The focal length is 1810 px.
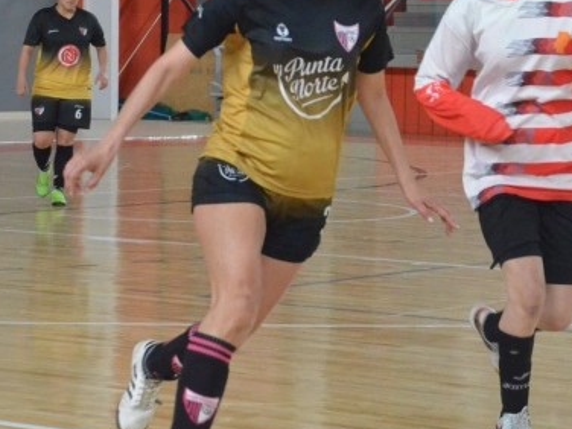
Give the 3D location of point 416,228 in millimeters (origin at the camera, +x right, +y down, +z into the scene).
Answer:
(888, 99, 12335)

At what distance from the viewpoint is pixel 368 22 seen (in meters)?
4.83

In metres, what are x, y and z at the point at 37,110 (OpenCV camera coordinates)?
(-1.97, -0.82, 14.36)

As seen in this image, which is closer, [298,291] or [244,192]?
[244,192]

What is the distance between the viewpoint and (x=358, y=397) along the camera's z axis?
6.01m

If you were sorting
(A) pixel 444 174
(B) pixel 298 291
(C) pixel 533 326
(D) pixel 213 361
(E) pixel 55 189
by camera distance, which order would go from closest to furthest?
(D) pixel 213 361, (C) pixel 533 326, (B) pixel 298 291, (E) pixel 55 189, (A) pixel 444 174

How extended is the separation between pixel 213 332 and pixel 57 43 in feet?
33.4

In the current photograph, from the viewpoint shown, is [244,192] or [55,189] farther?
[55,189]

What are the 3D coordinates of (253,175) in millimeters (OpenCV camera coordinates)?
(-84, -100, 4659)

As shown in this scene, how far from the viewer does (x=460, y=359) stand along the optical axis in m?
6.89

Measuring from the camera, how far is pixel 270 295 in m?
4.85

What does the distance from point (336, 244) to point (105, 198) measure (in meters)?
3.51

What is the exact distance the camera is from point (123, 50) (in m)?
29.4

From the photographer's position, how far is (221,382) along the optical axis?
449 centimetres

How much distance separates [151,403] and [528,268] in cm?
115

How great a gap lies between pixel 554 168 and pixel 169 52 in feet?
4.24

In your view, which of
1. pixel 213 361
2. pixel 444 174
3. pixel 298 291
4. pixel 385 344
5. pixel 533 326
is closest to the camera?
pixel 213 361

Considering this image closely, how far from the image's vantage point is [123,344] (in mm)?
7094

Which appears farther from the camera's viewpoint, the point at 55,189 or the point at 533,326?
the point at 55,189

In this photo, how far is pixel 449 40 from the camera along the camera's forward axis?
212 inches

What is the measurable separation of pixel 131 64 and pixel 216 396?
25404 mm

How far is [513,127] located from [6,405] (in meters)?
1.83

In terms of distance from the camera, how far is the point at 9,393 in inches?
235
